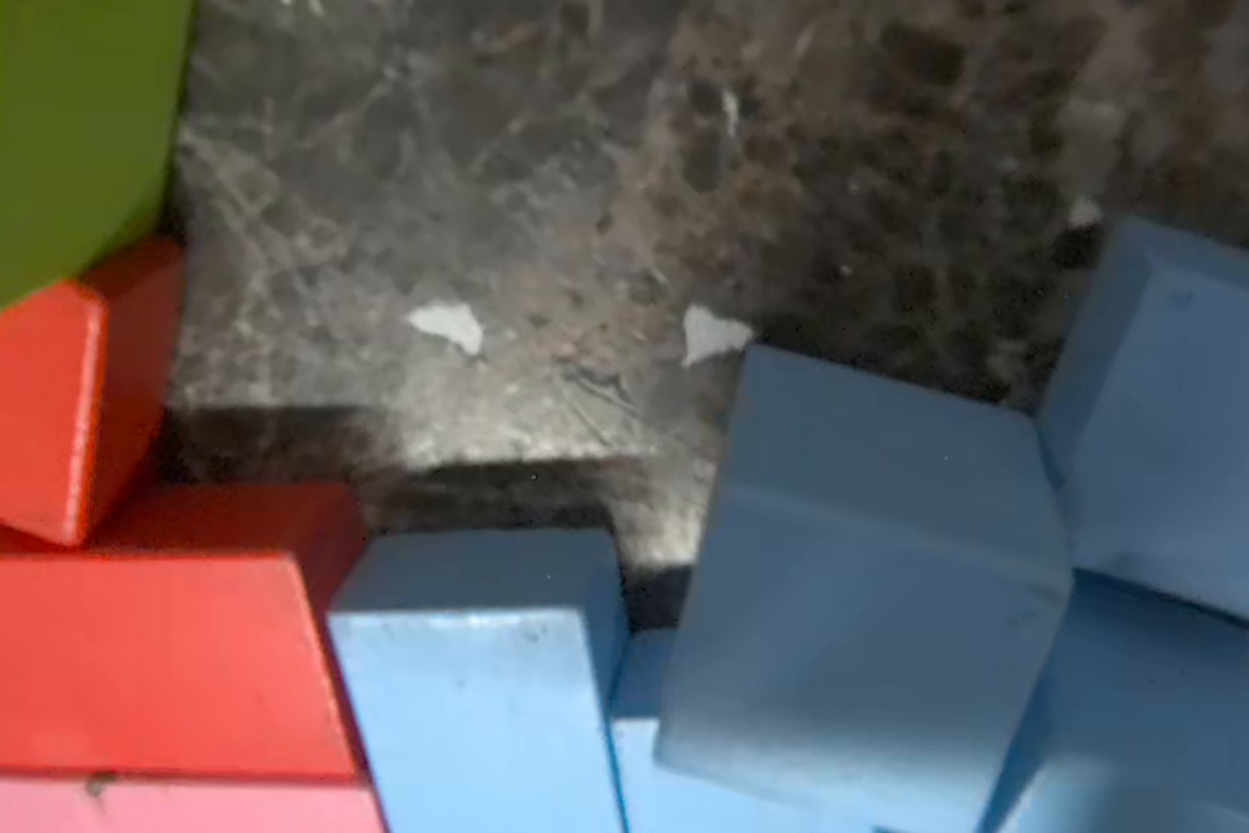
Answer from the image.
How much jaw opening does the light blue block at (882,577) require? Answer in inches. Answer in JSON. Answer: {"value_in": 1.2}
